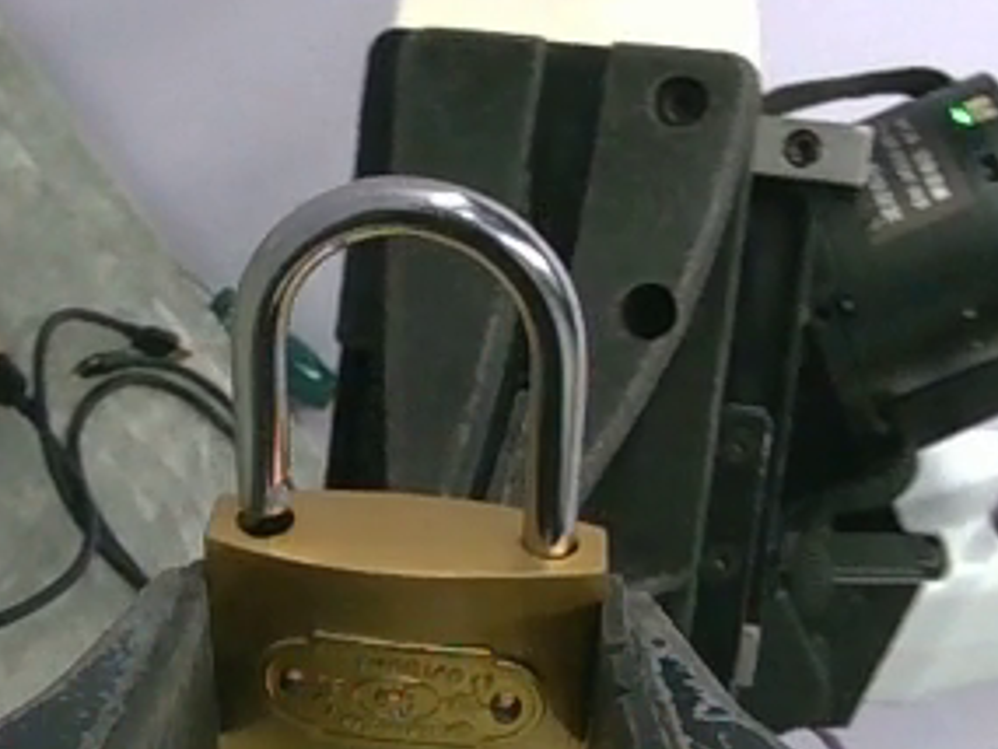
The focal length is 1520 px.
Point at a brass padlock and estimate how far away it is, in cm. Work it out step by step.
Position in the image: (400, 600)
Opposite edges: (222, 500), (576, 500)
Apparent size = 576 - 222 = 354 px
Real size ≈ 3.2 cm
Distance = focal length * real size / apparent size = 1520 * 3.2 / 354 = 13.7 cm
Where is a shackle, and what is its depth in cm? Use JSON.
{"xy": [393, 204], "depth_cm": 12.6}
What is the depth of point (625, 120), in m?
0.21
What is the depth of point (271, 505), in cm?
13.5
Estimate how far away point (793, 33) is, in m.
0.73
